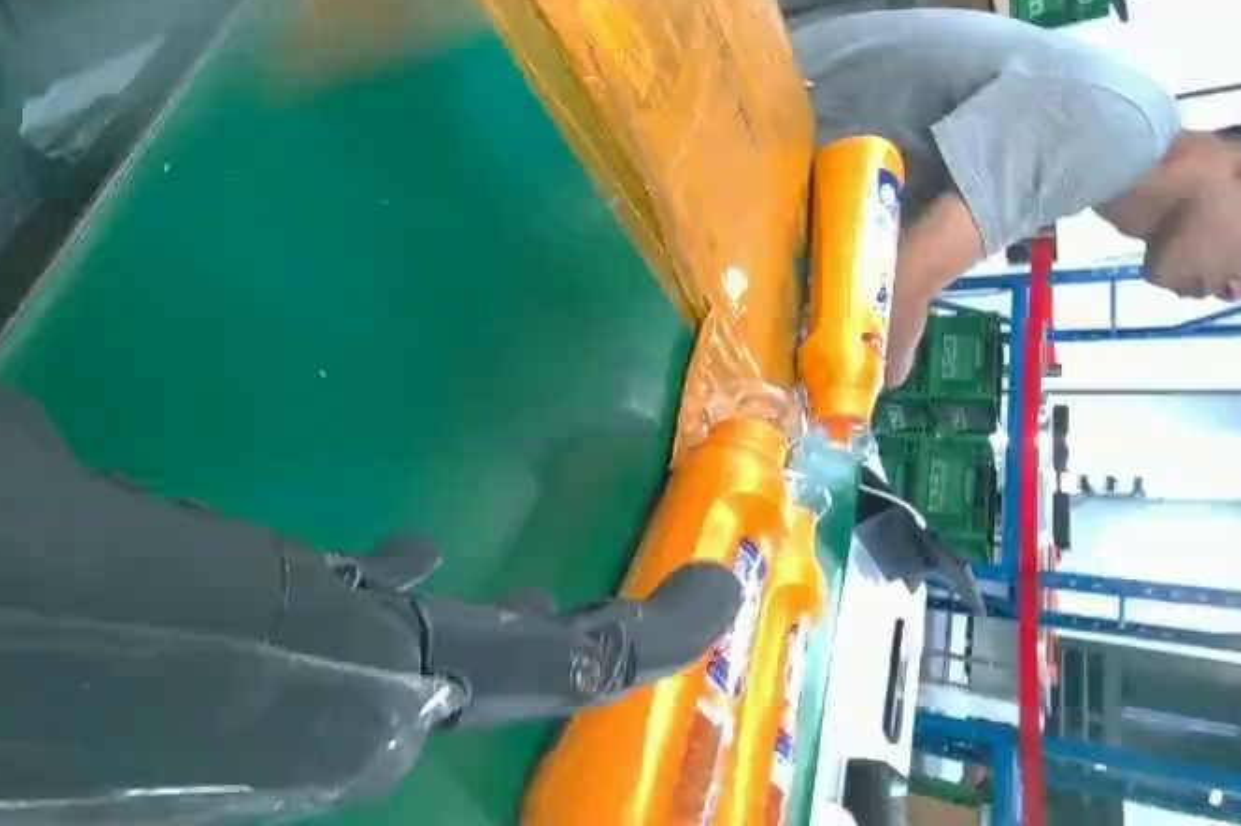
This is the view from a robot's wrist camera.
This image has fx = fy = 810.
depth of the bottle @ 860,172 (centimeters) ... 70
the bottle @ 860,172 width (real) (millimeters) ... 66
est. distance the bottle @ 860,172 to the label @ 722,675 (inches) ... 19
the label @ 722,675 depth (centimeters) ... 40
